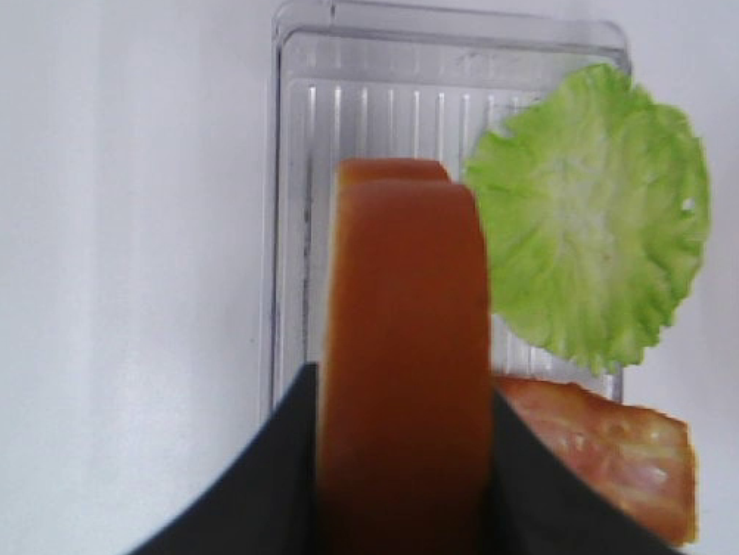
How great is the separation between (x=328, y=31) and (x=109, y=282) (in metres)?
0.128

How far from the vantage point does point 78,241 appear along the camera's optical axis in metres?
0.283

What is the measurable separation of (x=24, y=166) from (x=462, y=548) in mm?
249

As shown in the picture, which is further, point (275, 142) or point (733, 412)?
point (733, 412)

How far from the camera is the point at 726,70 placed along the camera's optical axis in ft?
1.079

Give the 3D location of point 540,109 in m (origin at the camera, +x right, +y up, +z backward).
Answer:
(0.071, 0.069, -0.297)

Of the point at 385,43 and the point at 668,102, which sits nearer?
the point at 385,43

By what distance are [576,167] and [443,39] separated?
77mm

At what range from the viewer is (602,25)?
1.038 ft

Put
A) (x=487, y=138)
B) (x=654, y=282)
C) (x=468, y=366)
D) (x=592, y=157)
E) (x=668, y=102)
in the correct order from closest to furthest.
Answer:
1. (x=468, y=366)
2. (x=654, y=282)
3. (x=592, y=157)
4. (x=487, y=138)
5. (x=668, y=102)

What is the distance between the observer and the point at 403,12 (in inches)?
11.80

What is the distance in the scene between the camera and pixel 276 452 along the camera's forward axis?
0.296ft

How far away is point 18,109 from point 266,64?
0.094 meters

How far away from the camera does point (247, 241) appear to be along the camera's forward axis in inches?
11.61

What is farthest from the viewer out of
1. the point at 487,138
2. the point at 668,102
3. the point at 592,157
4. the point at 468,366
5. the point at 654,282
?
the point at 668,102

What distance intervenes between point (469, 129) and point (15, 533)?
0.238 m

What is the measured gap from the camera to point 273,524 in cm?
7.5

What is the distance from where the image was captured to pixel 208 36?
28.6 centimetres

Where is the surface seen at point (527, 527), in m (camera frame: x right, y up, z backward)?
(0.015, -0.024, -0.074)

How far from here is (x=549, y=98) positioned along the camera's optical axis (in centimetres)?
29.5

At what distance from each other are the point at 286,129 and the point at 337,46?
44 millimetres

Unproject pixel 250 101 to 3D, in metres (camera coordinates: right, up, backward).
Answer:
(-0.048, 0.071, -0.291)

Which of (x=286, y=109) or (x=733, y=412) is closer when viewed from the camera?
(x=286, y=109)
